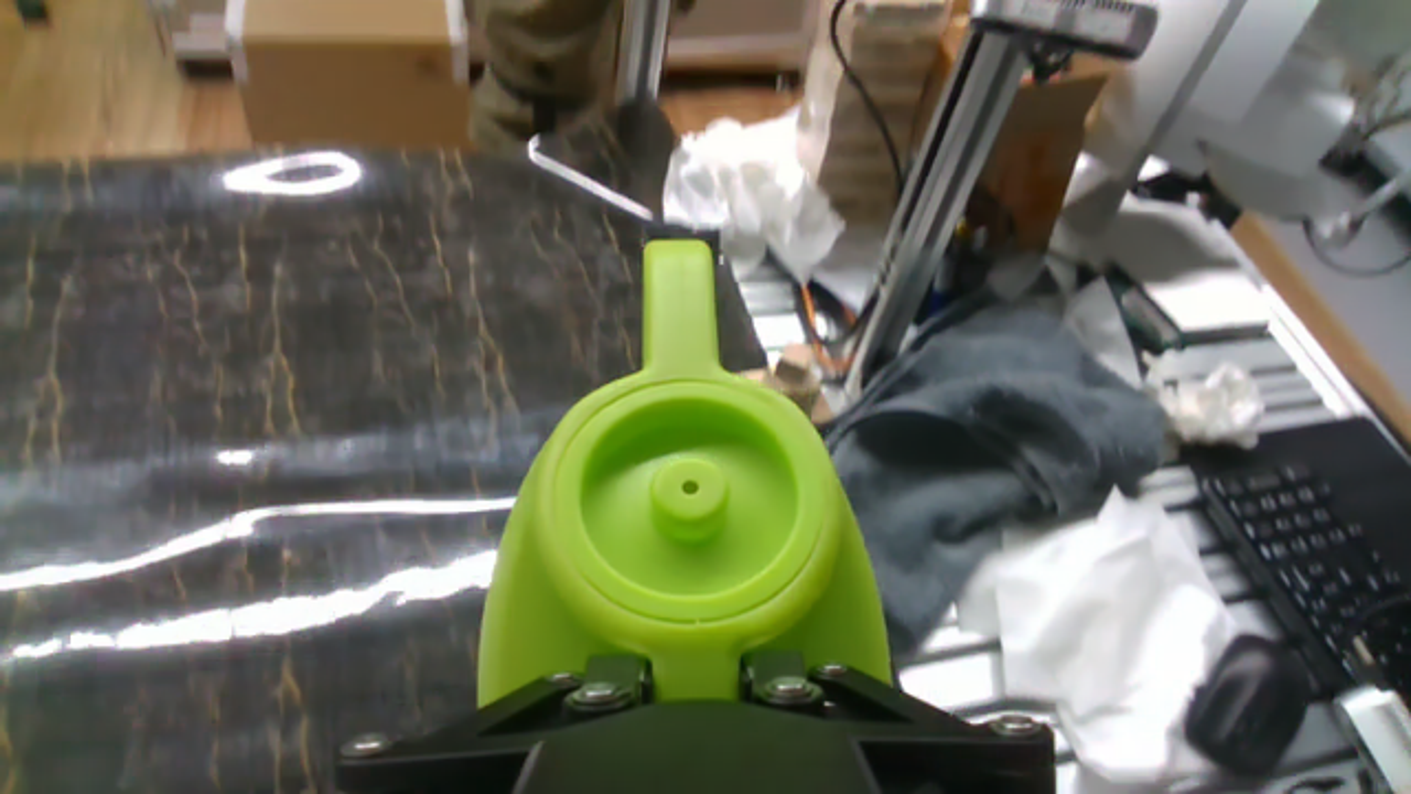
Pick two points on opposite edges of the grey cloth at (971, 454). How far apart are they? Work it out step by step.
True span ≈ 14.6 cm
Edge pixels: (899, 358), (1018, 517)
Span in pixels = √((1018 - 899)² + (517 - 358)²) = 199 px
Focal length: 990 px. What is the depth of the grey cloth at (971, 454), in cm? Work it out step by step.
Distance from the camera = focal length × true span / span in pixels = 990 × 14.6 / 199 = 72.6 cm
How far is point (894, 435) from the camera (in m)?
0.687
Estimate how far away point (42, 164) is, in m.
0.815
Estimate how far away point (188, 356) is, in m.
0.717
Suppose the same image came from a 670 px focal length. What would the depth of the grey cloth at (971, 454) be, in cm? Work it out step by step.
Distance from the camera = focal length × true span / span in pixels = 670 × 14.6 / 199 = 49.2 cm
